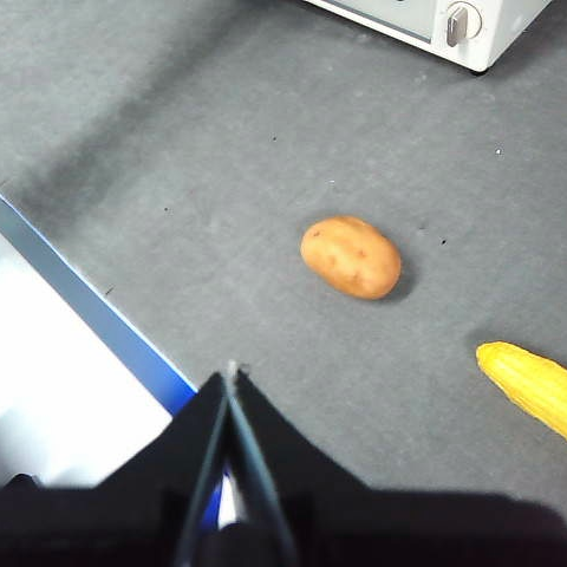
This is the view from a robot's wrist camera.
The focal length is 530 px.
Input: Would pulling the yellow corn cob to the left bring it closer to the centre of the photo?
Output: yes
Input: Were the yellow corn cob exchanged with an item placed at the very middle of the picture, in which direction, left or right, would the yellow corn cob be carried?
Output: left
